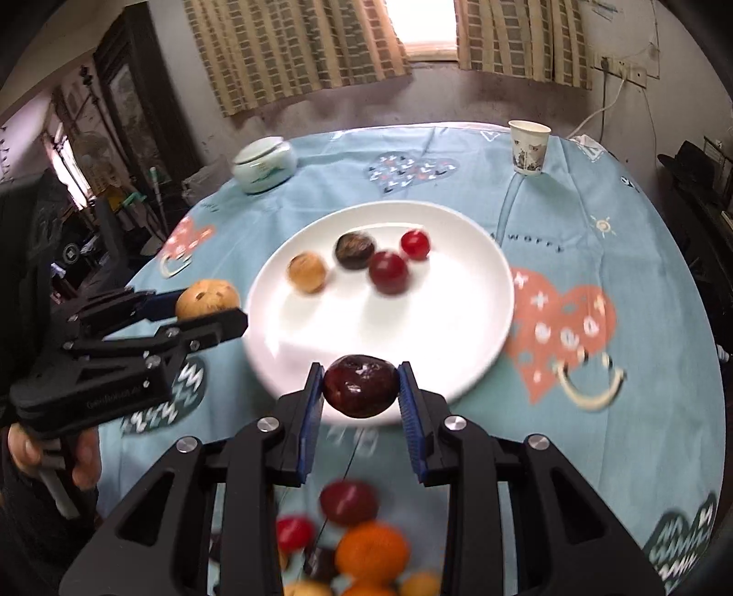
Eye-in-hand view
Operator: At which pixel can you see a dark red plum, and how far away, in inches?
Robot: 360,385, 4.3 inches
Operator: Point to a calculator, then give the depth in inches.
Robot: Not visible.
